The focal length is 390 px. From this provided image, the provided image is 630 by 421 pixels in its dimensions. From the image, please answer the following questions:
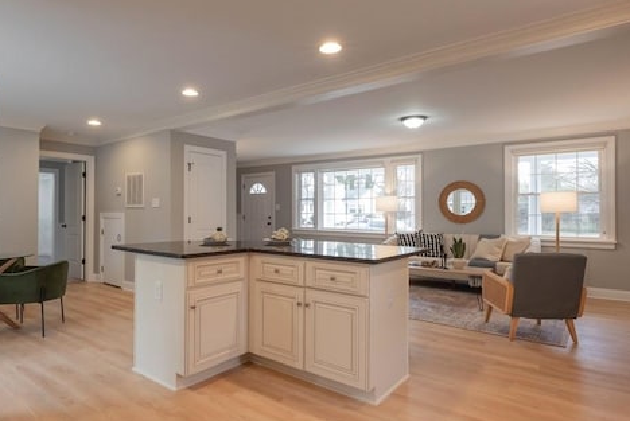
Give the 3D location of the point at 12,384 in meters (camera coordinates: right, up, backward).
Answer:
(-2.06, -1.19, -2.47)

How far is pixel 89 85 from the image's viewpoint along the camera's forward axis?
11.5 feet

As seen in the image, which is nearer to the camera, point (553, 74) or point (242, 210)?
point (553, 74)

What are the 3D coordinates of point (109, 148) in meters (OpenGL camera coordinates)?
(-3.36, 1.01, -6.07)

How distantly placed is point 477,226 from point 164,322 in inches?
217

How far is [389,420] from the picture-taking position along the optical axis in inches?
90.2

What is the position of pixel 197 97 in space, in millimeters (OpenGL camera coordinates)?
(-1259, 1198, -4044)

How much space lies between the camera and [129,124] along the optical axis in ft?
16.9

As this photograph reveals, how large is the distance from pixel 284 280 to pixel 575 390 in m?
2.04

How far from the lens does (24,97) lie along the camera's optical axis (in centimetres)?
379

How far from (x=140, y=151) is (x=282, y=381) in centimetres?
424

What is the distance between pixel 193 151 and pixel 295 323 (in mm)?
3603

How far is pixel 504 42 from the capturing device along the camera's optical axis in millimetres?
2780

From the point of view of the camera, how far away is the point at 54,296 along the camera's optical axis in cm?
354

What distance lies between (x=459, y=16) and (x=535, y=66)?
135 cm

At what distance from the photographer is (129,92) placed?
3773 millimetres

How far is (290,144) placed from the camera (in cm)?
716

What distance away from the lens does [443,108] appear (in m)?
4.80

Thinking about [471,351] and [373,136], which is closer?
[471,351]

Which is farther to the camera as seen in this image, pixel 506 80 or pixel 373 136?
pixel 373 136

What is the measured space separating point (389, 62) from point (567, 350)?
2840mm

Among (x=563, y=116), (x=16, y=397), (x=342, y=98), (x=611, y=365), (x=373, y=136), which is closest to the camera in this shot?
(x=16, y=397)

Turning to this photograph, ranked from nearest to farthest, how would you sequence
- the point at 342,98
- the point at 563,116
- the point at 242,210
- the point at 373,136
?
1. the point at 342,98
2. the point at 563,116
3. the point at 373,136
4. the point at 242,210
